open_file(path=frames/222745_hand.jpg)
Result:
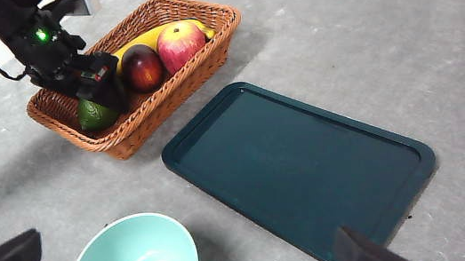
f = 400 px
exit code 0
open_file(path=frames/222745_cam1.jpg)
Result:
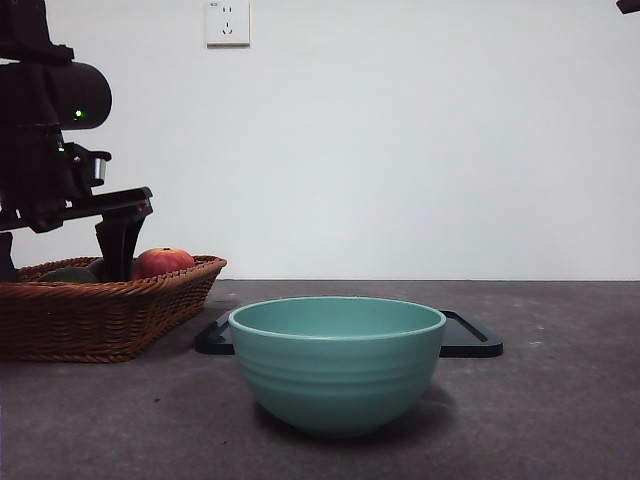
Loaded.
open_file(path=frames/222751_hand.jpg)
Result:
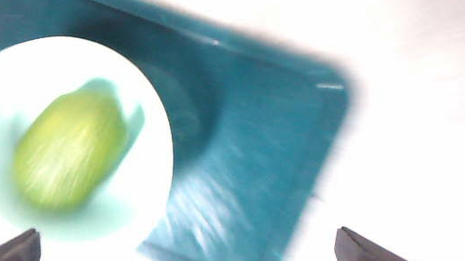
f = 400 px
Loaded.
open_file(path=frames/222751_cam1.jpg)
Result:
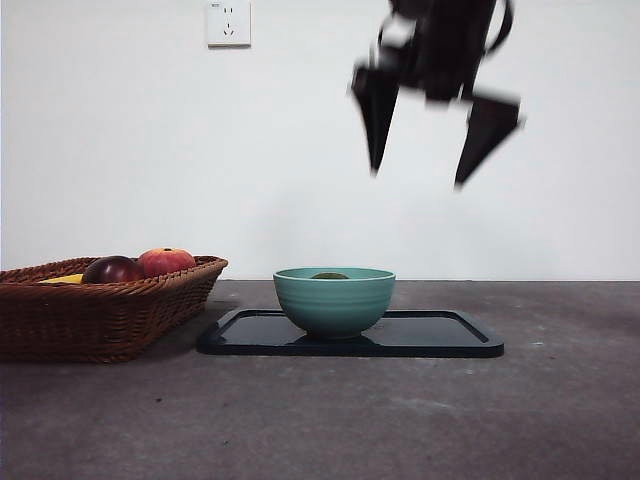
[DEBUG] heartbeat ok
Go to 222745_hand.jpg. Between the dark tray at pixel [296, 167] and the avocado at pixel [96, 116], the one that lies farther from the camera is the avocado.
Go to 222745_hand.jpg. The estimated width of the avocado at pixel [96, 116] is 0.047 metres.
